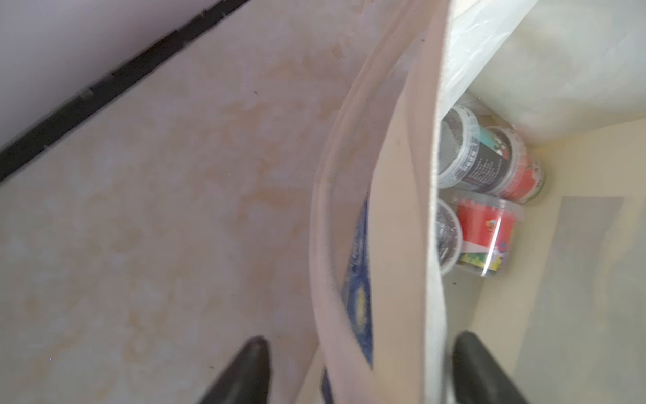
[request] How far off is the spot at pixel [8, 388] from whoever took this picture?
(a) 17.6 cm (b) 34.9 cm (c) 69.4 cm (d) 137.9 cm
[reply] (b)
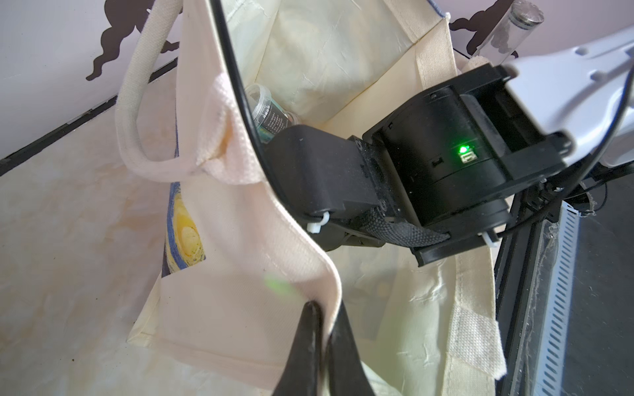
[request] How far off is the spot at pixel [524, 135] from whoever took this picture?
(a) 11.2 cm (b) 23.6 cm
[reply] (a)
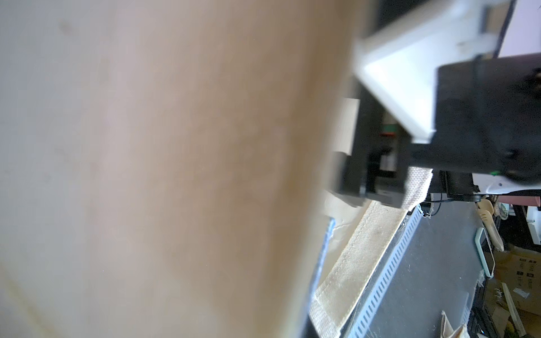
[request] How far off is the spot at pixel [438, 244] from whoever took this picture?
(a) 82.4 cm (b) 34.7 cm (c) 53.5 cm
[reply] (c)
